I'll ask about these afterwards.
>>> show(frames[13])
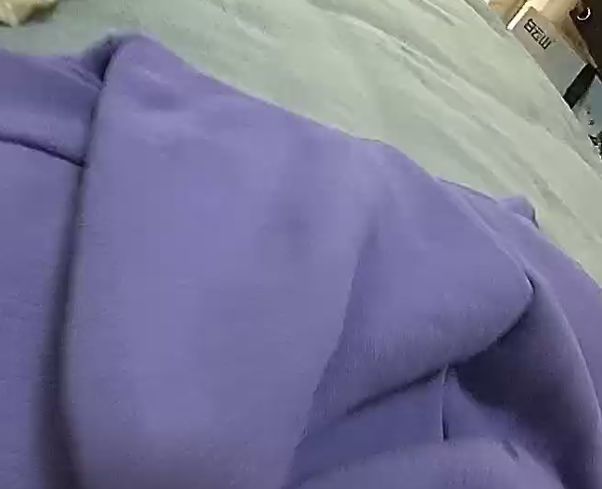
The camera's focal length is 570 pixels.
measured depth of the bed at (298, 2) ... 0.459 m
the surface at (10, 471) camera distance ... 0.109 m
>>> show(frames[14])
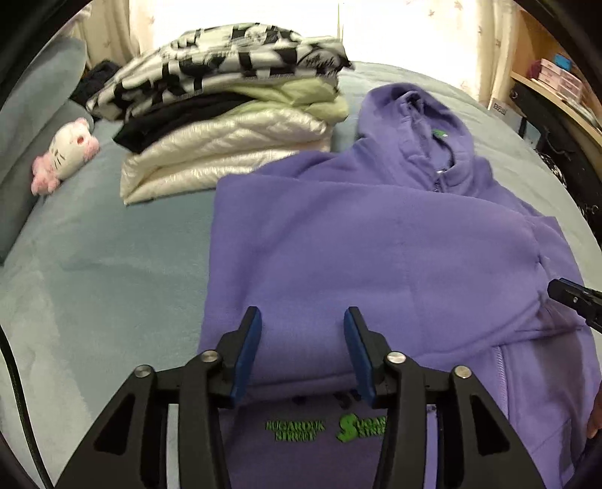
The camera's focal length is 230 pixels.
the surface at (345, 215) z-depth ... 0.189 m
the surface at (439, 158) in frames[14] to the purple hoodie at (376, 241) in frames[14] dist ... 0.204 m
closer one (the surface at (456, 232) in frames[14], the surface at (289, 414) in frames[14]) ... The surface at (289, 414) in frames[14]
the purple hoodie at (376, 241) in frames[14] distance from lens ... 0.174 m
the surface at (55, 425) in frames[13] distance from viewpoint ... 0.121 m
